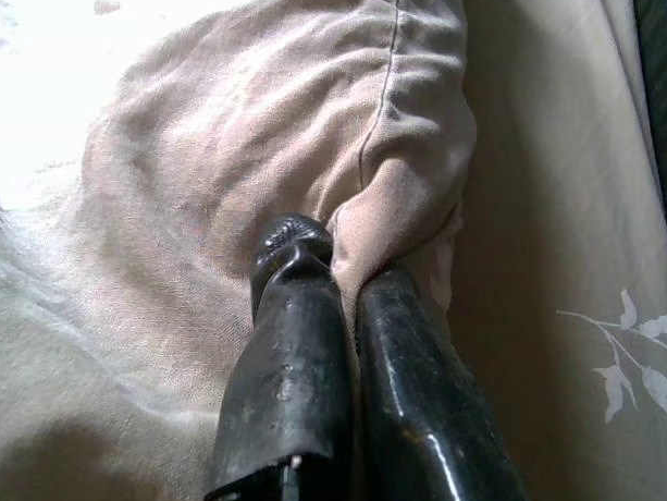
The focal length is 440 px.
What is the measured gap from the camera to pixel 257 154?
11.8 cm

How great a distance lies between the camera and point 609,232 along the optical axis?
281 mm

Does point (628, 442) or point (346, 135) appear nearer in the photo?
point (346, 135)

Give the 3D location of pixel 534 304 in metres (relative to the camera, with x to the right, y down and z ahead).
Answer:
(0.123, 0.033, 0.265)

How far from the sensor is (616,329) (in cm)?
25.6

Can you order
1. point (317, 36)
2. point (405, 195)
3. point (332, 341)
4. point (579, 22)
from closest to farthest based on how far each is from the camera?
point (332, 341), point (405, 195), point (317, 36), point (579, 22)

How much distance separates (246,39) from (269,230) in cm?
7.8

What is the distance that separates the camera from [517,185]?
297 millimetres

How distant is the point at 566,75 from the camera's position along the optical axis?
12.93 inches

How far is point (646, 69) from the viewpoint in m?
0.324

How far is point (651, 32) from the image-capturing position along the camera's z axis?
0.323 m

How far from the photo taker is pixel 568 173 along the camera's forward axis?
0.981 feet

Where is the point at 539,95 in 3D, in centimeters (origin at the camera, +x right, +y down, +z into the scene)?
(15.5, -11.7, 32.4)

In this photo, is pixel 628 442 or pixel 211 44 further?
pixel 628 442

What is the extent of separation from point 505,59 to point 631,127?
0.104 m

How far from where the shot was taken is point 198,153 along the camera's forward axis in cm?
12.6

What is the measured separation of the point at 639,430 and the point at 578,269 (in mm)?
93

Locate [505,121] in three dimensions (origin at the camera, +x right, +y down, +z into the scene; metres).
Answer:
(0.126, -0.095, 0.317)

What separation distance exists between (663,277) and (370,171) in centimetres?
25.5

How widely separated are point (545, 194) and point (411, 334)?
27.1 cm

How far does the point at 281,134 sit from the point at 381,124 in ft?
0.093

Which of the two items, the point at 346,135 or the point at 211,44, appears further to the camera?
the point at 211,44

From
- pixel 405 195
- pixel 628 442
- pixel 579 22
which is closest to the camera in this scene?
pixel 405 195
